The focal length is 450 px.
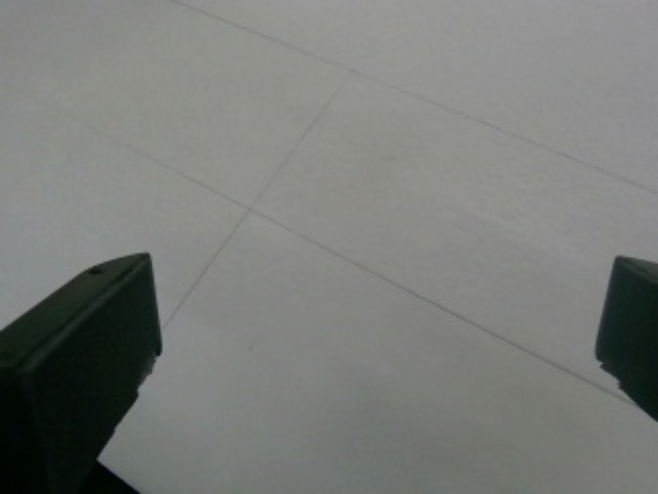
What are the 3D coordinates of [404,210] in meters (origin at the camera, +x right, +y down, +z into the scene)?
(0.033, -0.016, 0.194)

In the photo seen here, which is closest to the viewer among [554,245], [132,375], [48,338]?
[48,338]

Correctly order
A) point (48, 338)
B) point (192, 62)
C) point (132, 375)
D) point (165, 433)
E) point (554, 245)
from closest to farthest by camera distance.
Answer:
1. point (48, 338)
2. point (132, 375)
3. point (165, 433)
4. point (554, 245)
5. point (192, 62)

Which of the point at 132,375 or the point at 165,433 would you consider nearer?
the point at 132,375

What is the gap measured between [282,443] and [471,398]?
0.070 metres

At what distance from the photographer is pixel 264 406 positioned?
0.163m

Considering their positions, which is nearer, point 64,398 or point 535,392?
point 64,398

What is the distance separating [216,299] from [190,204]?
0.047 m

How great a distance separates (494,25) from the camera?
9.37 inches

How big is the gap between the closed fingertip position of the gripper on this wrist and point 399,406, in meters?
0.073

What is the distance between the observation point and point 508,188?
0.645ft

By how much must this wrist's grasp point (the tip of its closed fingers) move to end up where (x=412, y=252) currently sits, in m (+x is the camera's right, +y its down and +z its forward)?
(0.024, -0.004, 0.074)

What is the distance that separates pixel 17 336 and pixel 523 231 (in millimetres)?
178

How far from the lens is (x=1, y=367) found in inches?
2.24

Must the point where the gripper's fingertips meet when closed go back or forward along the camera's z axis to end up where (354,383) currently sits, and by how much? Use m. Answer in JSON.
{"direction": "forward", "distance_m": 0.053}

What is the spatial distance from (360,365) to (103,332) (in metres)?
0.111

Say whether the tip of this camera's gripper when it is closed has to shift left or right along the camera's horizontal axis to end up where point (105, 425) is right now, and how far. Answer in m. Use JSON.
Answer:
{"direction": "left", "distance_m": 0.047}

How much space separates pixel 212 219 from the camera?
0.196m

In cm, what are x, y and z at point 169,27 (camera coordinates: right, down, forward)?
(-8.8, -12.1, 24.6)

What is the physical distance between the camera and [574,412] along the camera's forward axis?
0.158 meters

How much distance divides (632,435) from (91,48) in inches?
11.98

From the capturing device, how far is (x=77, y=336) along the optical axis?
6.7 cm

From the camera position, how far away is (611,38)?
0.231 meters

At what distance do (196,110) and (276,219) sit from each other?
0.246 ft

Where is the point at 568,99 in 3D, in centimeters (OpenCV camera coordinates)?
(11.7, -7.2, 21.5)

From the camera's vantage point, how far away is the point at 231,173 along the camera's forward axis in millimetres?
205

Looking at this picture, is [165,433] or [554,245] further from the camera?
[554,245]
